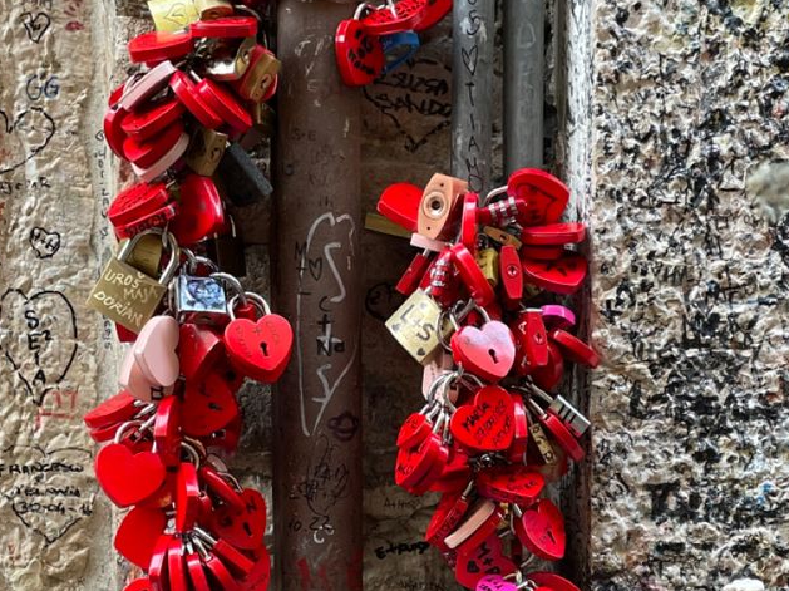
Prompt: Range to the brass padlock at 133,285? Use inches. Just the number.
Response: 43.2

Prompt: Need depth of the yellow padlock at 417,325 from the camera. Use inches. Just the number.
Response: 44.2

Prompt: Estimate depth: the cluster of love locks at 185,374. Use inches. Just the number.
Response: 43.4

Prompt: For the log: distance between the yellow padlock at 417,325 and the surface at 593,28? Use inches. Just the number.
Response: 9.4

Prompt: How much distance separates the camera from the surface at 593,28? Use inches. Just the number.
Response: 44.7

